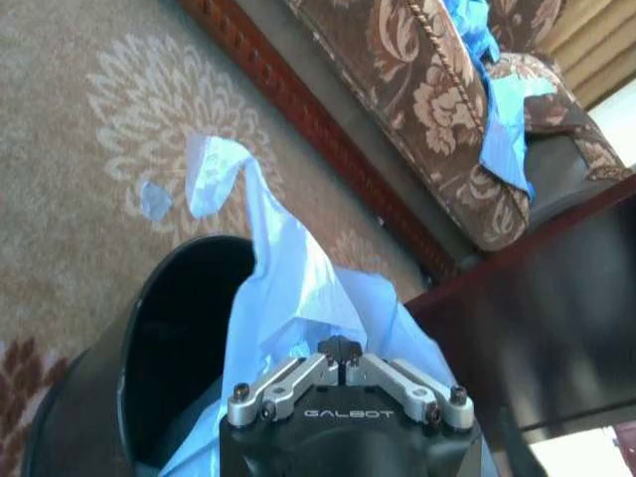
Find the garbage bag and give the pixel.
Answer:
(298,288)

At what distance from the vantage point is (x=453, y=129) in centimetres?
80.0

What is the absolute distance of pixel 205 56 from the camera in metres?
0.80

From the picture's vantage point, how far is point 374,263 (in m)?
1.10

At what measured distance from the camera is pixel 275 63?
755mm

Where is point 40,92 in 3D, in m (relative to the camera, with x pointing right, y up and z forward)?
(-0.427, 0.168, 0.486)

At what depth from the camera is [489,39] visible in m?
1.18

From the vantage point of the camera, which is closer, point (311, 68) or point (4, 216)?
point (4, 216)

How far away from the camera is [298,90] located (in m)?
0.80

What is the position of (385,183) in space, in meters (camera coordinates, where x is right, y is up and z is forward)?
(0.193, 0.134, 0.999)

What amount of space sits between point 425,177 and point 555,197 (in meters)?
0.54

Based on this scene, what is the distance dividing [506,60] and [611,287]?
35.96 inches

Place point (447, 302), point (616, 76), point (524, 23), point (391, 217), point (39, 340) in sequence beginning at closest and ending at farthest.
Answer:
point (39, 340), point (447, 302), point (391, 217), point (524, 23), point (616, 76)

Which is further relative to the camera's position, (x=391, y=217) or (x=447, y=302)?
(x=391, y=217)

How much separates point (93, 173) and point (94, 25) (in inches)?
9.60

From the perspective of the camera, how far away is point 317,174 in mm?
1014

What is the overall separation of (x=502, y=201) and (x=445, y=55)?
424 millimetres

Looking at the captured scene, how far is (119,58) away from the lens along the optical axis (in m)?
0.61
